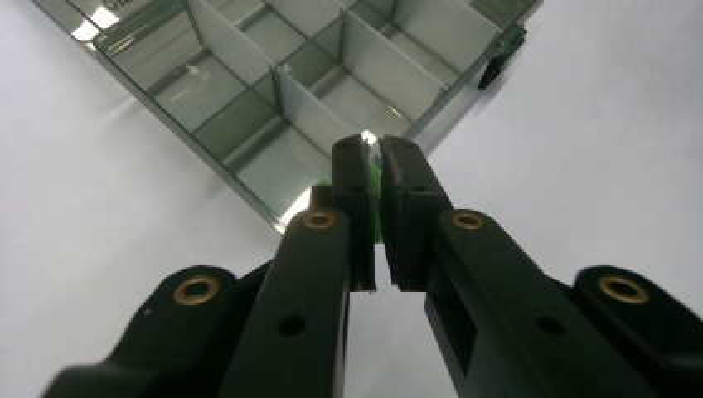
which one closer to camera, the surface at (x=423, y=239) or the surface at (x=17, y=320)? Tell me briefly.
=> The surface at (x=423, y=239), by the look of it.
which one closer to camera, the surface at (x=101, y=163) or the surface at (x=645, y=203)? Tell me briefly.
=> The surface at (x=101, y=163), by the look of it.
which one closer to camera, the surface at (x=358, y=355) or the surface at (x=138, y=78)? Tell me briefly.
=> The surface at (x=358, y=355), by the look of it.
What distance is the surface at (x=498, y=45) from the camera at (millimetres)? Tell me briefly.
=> It's roughly 187 mm from the lens.
